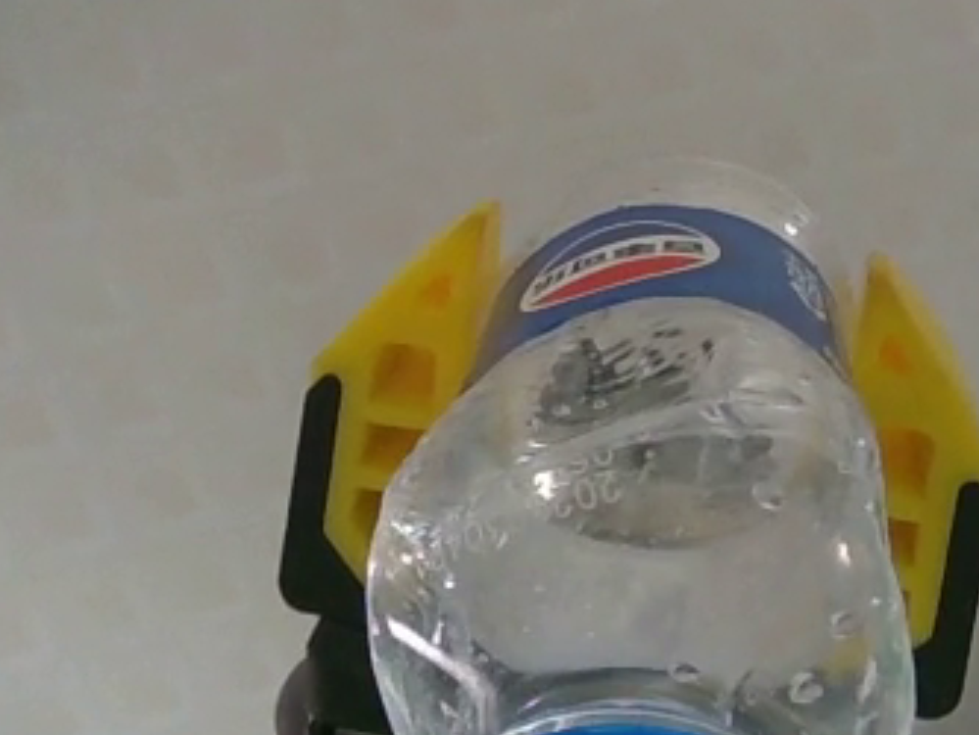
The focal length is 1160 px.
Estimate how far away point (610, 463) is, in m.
0.106
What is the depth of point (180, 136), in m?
0.531
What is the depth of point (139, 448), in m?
0.560
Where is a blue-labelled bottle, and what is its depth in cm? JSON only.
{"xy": [639, 633], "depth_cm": 9.7}
